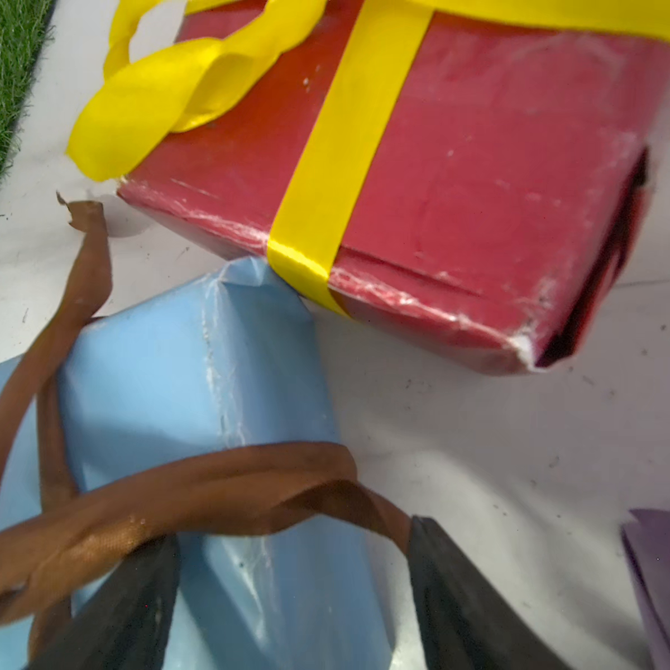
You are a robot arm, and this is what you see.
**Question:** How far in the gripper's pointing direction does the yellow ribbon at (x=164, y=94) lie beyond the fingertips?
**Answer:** 0.052 m.

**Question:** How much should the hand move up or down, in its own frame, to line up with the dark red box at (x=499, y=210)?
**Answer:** Up by 0.073 m.

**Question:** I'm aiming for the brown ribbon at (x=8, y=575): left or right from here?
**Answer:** Left.

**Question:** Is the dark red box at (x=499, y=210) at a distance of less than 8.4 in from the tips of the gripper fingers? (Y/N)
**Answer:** Y.

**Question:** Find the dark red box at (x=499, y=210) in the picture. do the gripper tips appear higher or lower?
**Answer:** Lower.

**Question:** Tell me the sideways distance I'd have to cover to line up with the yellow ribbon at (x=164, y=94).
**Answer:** Left by 0.034 m.

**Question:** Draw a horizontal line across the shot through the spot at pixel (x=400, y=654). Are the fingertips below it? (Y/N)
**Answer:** N.

